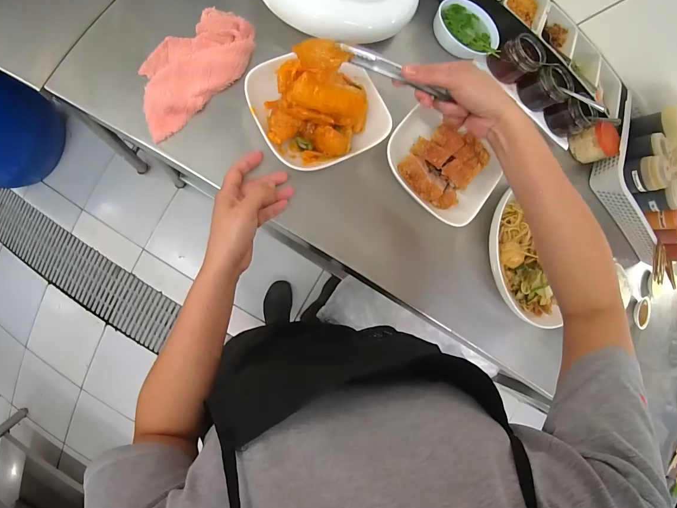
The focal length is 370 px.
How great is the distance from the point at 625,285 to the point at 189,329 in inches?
26.54

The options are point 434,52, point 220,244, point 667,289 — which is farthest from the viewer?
point 667,289

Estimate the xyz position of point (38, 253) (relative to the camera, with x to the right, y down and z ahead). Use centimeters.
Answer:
(-110.5, -3.3, 100.7)

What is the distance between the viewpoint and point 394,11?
44.3 cm

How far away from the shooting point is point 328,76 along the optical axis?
334 millimetres

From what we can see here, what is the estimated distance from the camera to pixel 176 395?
30.3 cm

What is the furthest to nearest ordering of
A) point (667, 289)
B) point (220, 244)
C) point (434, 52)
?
1. point (667, 289)
2. point (434, 52)
3. point (220, 244)

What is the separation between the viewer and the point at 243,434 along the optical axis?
21.1 cm

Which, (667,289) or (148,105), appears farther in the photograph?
(667,289)

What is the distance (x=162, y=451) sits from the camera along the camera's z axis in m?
0.253

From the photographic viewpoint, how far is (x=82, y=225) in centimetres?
107.6

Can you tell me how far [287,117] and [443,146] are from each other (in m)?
0.189

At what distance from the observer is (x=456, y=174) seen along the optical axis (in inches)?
17.07

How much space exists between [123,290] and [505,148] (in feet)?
4.080

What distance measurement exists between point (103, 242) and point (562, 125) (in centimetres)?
135.6

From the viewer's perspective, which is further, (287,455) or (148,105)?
(148,105)

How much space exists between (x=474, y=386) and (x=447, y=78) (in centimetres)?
27.5

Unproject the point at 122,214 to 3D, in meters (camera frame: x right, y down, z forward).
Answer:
(-0.748, -0.152, 1.108)

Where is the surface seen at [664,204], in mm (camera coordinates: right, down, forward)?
(593, -108, 461)

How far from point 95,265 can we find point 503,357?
1275mm

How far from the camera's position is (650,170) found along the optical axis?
0.428 meters

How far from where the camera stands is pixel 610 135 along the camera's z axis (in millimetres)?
471
